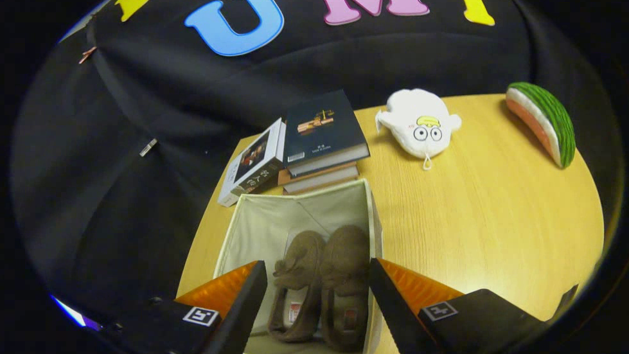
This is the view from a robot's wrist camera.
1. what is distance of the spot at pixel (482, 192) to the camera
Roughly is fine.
Around 320 mm.
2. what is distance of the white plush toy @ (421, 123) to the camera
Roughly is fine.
Around 381 mm.
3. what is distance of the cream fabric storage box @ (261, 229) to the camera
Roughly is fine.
Around 337 mm.
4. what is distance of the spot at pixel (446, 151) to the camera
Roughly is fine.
Around 419 mm.
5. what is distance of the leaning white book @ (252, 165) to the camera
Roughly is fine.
Around 514 mm.
